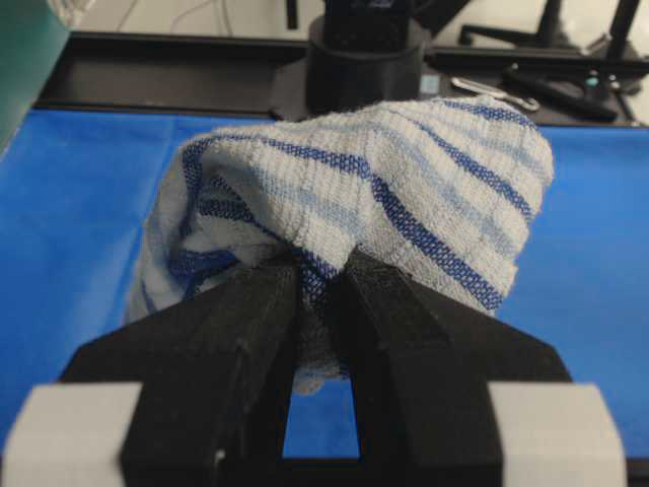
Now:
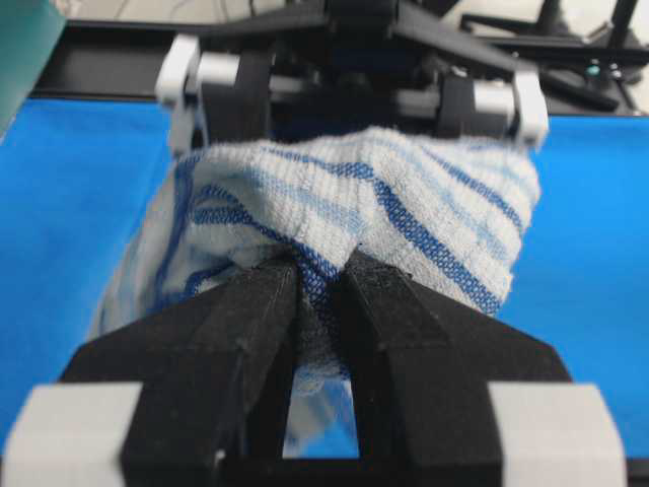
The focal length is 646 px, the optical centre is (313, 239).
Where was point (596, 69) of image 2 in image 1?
[595, 80]
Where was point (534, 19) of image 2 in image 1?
[534, 30]
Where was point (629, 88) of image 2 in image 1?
[628, 99]
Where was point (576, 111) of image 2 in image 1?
[574, 122]
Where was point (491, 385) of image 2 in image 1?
on the gripper
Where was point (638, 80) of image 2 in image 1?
[637, 91]
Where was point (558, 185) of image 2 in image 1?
[556, 194]
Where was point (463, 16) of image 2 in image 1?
[464, 27]
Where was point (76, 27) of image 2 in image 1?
[79, 39]
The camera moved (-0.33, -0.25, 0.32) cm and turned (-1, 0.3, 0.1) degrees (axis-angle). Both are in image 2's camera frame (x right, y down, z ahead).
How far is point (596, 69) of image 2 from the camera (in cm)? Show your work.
Match in image 1: (595, 80)
Lens distortion: small
Without the rotation = (595, 80) rotated by (1, -0.3, -0.1) degrees = (592, 68)
Disparity in x = 592 - 596 = -4 px, too small to triangulate
Estimated depth ≈ 82.9 cm
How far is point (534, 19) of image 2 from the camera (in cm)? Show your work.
Match in image 1: (534, 30)
Lens distortion: small
Without the rotation = (534, 30) rotated by (1, -0.3, -0.1) degrees = (531, 17)
Disparity in x = 531 - 534 = -3 px, too small to triangulate
Estimated depth ≈ 97.5 cm
